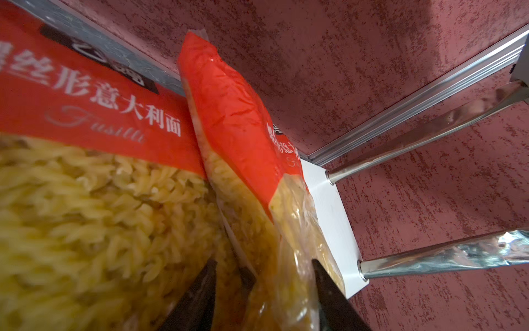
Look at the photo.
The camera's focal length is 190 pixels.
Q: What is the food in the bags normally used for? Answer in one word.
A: Eating
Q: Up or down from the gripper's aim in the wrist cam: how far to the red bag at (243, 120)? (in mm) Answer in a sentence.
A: In the tool frame, the up-or-down offset from the tool line to the red bag at (243, 120) is 60 mm up.
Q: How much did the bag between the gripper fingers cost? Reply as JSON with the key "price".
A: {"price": "can't tell from the photo"}
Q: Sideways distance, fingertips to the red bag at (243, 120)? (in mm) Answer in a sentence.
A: To be in line with the red bag at (243, 120), the fingertips should slide 10 mm left.
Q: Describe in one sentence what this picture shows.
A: A gripper's dark fingers are close to clear and red bags of spiral pasta, with metal poles and a textured pinkish-red surface behind them.
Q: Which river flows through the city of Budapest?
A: The Danube
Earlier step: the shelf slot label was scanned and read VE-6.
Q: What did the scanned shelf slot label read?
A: VE-6
